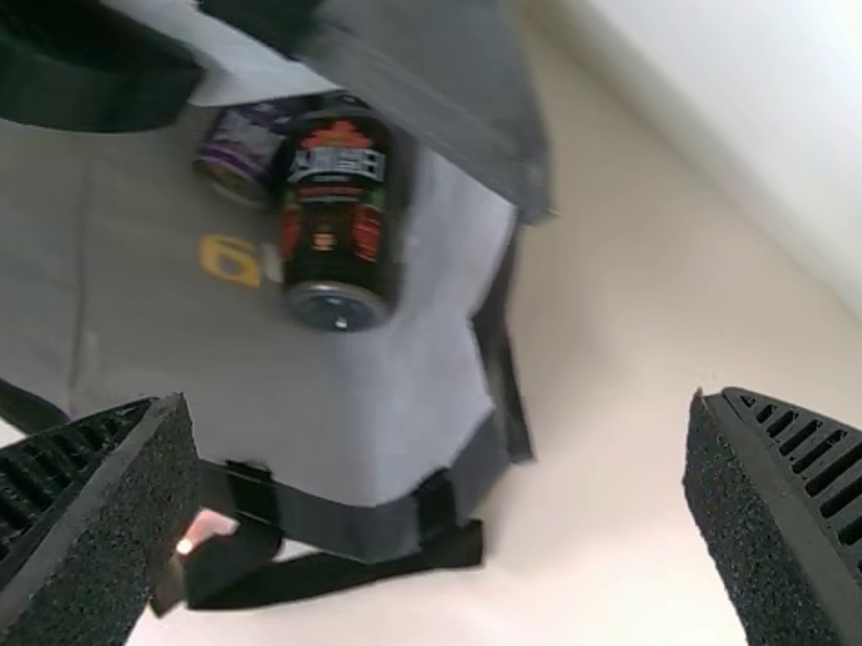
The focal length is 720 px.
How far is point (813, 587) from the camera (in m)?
0.072
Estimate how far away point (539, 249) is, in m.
0.467
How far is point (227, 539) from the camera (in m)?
0.355
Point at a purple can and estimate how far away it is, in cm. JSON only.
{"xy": [240, 147], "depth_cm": 44.3}
